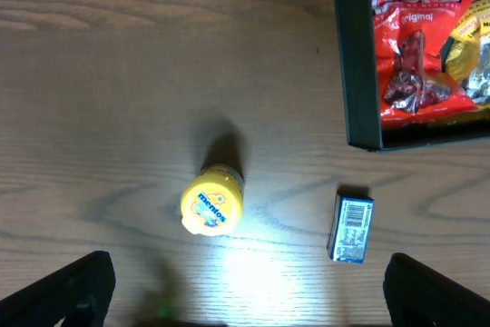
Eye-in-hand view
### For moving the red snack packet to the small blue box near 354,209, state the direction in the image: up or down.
Down.

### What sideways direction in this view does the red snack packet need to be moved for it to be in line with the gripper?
Left.

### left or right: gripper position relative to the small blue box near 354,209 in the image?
Left.

